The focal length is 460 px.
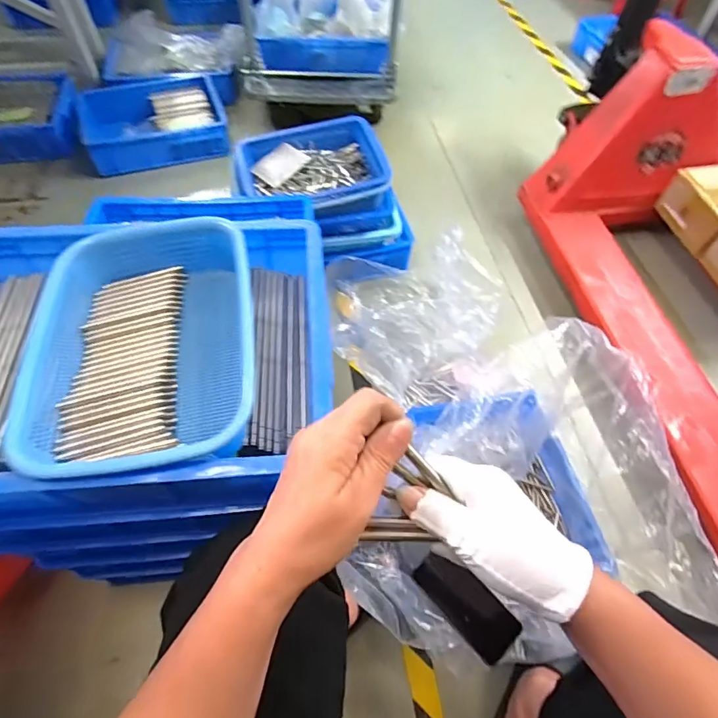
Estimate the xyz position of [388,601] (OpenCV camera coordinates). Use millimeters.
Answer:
(42, 352, 663)

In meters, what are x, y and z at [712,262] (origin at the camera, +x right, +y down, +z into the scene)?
(0.813, -0.222, 1.053)

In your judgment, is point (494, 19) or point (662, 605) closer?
point (662, 605)

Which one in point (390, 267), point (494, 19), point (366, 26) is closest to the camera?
point (390, 267)

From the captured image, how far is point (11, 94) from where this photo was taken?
1.41 m

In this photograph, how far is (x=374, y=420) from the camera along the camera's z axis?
28.0cm

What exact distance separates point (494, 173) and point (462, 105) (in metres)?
0.73

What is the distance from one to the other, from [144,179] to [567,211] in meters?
1.28

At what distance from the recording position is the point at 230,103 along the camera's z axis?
159.0 centimetres

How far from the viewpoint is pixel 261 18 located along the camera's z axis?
131.5 centimetres

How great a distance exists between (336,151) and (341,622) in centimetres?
98.3

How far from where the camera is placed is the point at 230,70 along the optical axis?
153.9 cm

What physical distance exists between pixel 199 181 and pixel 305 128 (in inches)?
26.39

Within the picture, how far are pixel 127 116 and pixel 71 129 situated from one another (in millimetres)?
168

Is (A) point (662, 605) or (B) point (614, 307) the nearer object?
(A) point (662, 605)

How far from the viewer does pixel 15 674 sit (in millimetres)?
732

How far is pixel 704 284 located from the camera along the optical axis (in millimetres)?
1188

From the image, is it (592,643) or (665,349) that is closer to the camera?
(592,643)

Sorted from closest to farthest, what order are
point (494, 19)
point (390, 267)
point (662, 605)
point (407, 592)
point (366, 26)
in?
1. point (662, 605)
2. point (407, 592)
3. point (390, 267)
4. point (366, 26)
5. point (494, 19)

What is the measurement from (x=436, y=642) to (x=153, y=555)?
0.43 m

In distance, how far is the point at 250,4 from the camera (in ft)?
4.03

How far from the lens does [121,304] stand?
0.52 meters

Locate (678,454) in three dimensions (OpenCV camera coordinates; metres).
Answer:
(0.603, 0.180, 0.863)
